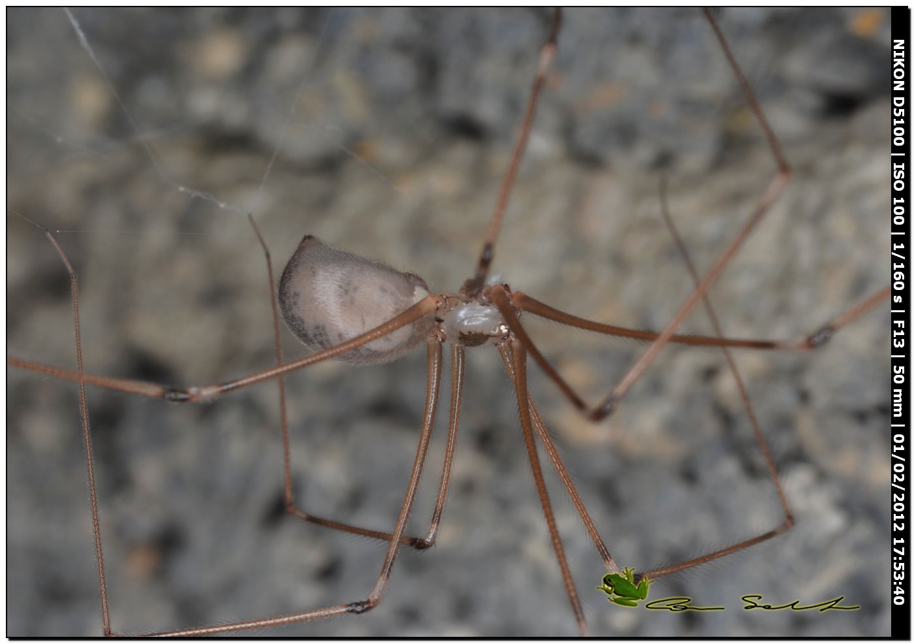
What's the distance from my viewpoint to the spider near (x=392, y=402)? Round it. 0.04m.
What depth would a depth sensor at the camera report for point (x=433, y=322)? Round it. 0.03m.
Calculate the distance from point (x=815, y=161) to the spider near (x=392, y=402). Round it. 0.02m.
Give the depth of point (x=815, y=161) relative to the camera. Round it. 0.03m.
Tell me how far into the scene point (x=58, y=23) sits, measured from the camera. Round it. 0.04m.
At what distance from the camera does point (x=178, y=343) appear? Round it. 0.04m.
